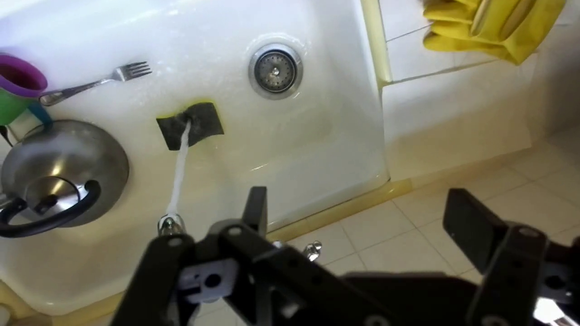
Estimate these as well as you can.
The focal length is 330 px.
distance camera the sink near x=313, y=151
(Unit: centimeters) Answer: 75.1 cm
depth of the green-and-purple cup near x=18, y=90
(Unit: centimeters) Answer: 52.7 cm
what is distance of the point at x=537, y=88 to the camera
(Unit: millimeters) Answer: 599 mm
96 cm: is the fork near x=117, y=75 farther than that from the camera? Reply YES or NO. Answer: NO
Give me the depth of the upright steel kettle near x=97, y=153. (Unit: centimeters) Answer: 60.5 cm
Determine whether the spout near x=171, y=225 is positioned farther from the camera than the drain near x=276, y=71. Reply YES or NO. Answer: NO
